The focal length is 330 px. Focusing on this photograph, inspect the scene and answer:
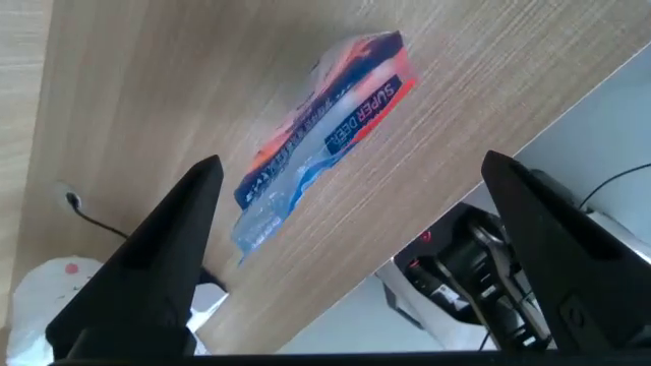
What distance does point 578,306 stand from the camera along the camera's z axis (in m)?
0.077

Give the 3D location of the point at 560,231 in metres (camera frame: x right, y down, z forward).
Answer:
(0.058, 0.012, 0.082)

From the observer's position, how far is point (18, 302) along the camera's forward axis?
0.493 metres

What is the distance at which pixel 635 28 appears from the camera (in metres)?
0.229

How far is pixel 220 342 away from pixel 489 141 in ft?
1.517

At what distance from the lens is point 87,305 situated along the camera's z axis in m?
0.068

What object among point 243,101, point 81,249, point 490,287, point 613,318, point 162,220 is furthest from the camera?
point 490,287

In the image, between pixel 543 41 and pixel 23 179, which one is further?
pixel 23 179

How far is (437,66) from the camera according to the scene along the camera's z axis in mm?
278

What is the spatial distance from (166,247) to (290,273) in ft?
1.108

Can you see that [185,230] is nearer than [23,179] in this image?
Yes

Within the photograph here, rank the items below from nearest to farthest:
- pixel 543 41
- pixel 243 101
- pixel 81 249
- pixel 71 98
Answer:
pixel 543 41 < pixel 243 101 < pixel 71 98 < pixel 81 249

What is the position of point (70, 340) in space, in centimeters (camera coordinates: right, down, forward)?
(-4.9, 3.0, 6.2)

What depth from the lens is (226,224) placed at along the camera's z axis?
1.355 feet

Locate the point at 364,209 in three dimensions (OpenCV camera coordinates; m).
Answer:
(0.039, 0.029, 0.345)

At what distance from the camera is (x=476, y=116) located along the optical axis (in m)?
0.282

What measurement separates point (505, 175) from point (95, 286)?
0.384ft

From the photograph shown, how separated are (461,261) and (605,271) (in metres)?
0.858

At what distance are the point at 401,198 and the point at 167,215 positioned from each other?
265 mm

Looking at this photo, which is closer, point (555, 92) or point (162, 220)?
point (162, 220)

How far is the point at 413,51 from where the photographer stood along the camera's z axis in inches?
11.03

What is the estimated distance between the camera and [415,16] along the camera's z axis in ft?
0.887

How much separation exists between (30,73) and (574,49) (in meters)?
0.573
